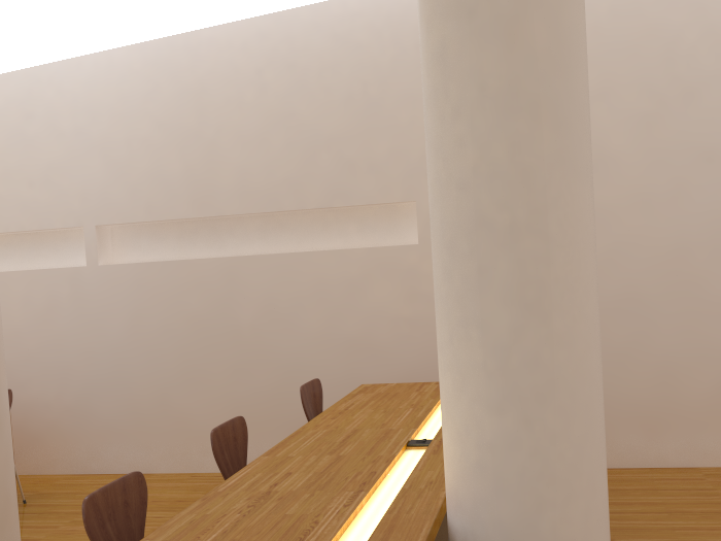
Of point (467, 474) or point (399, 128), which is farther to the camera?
point (399, 128)

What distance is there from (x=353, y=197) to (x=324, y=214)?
0.34m

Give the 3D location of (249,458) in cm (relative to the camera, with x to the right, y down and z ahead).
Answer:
(-71, 120, 578)

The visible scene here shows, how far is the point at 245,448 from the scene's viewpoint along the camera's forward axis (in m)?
3.78

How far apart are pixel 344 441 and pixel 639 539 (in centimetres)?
147

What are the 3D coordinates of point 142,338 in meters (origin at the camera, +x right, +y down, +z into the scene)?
(-1.42, 0.44, 5.91)

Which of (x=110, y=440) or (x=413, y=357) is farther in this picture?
(x=110, y=440)

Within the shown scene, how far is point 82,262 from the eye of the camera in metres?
6.23

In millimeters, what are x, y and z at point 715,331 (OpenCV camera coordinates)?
(2011, 345, 5179)

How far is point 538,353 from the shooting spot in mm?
2219

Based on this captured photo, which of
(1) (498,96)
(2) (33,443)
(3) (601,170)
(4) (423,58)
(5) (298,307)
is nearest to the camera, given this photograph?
(1) (498,96)

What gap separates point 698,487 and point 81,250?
4159 mm

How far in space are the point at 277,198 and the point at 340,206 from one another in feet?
1.33

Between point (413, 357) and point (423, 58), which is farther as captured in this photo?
point (413, 357)

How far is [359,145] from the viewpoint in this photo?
5.58m

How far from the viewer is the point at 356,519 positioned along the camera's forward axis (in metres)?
2.52

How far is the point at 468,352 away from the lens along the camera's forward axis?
228cm

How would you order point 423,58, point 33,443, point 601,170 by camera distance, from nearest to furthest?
point 423,58, point 601,170, point 33,443

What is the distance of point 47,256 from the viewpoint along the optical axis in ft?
20.6

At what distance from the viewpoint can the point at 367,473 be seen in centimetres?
297

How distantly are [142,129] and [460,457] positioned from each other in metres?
4.16

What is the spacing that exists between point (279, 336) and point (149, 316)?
0.88 meters

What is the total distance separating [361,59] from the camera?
18.3ft
